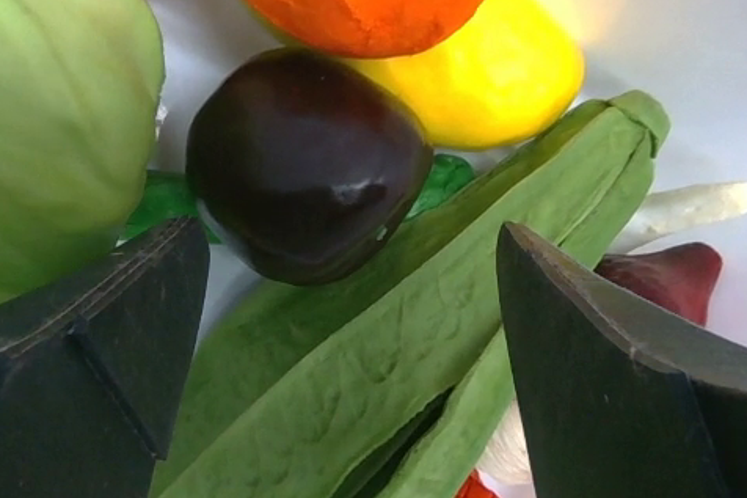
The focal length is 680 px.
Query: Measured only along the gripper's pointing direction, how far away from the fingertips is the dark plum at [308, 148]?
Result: The dark plum at [308, 148] is 2.1 centimetres ahead.
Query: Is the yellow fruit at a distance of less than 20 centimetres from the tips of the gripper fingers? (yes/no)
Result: yes
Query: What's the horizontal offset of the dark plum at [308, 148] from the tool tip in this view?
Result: My estimate is 1.0 centimetres left.
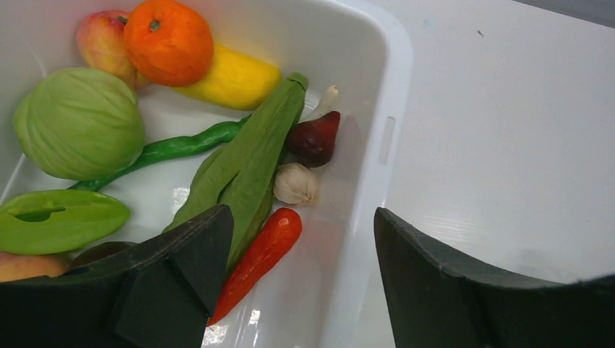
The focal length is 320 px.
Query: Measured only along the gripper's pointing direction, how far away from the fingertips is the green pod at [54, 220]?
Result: The green pod at [54, 220] is 5.3 centimetres ahead.
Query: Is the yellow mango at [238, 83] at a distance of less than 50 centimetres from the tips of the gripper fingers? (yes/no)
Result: yes
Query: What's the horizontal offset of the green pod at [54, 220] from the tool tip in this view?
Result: My estimate is 21.2 centimetres left.
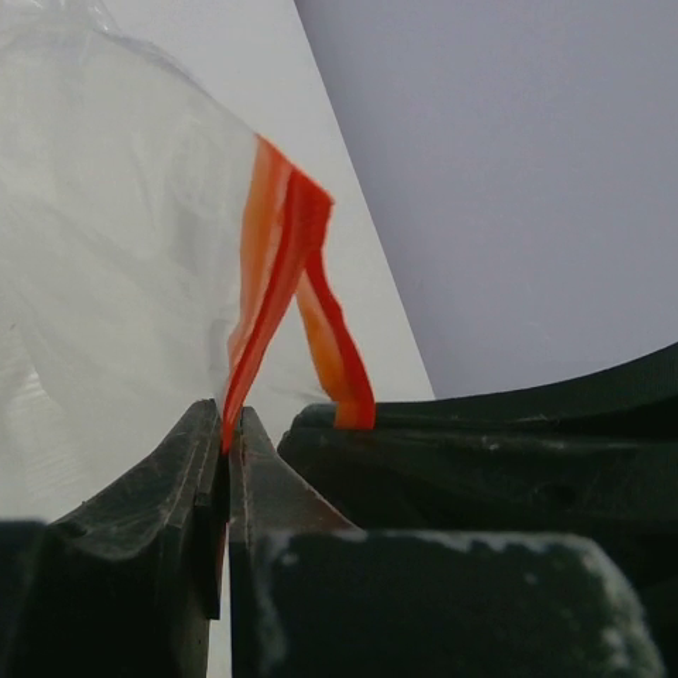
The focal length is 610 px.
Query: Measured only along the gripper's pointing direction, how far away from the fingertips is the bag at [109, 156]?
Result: The bag is 31.4 centimetres ahead.
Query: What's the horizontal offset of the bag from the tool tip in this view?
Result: My estimate is 10.3 centimetres left.
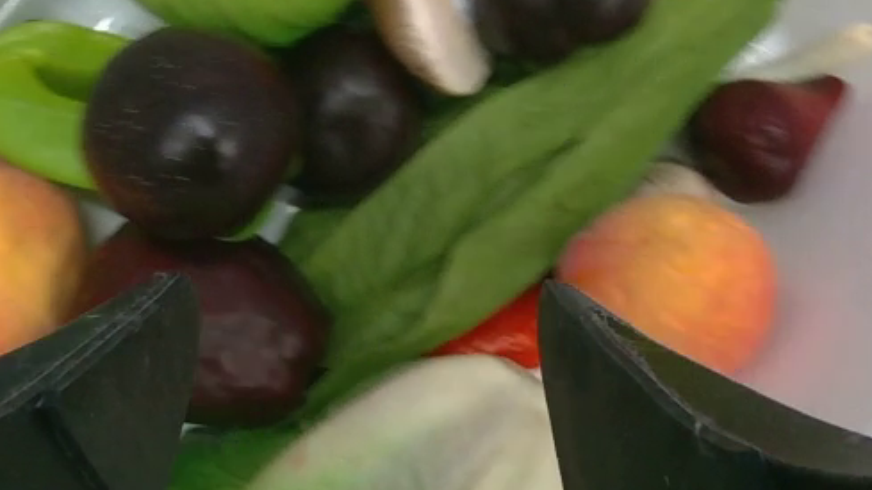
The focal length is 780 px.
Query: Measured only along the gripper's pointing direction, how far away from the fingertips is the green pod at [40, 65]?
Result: The green pod at [40, 65] is 11.7 centimetres ahead.
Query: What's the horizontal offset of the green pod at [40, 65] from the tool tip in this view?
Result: My estimate is 11.4 centimetres left.
